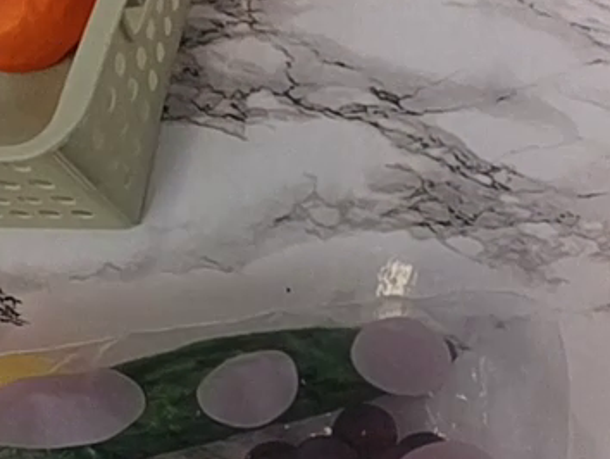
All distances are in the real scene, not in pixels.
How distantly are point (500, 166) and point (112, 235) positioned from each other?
159mm

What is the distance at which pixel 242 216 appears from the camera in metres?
0.232

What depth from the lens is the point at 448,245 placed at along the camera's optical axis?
0.218m

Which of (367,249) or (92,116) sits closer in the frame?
(92,116)

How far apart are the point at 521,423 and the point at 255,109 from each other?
0.536 feet

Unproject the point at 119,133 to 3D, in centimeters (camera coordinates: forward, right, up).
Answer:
(20.6, -6.7, 3.5)

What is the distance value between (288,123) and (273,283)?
0.069m

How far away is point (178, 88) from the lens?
0.847 ft

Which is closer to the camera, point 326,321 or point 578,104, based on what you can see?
point 326,321

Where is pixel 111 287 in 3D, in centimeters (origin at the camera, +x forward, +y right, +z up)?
(22.8, -7.7, -2.2)

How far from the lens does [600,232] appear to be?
0.213 metres

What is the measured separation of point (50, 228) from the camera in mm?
241

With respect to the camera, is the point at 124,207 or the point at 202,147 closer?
the point at 124,207

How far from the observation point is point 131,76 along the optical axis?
0.698 feet

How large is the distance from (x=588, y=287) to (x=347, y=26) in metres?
0.153

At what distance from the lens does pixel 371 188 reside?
23.0 cm

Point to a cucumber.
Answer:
(157, 392)

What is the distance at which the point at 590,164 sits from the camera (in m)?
0.223
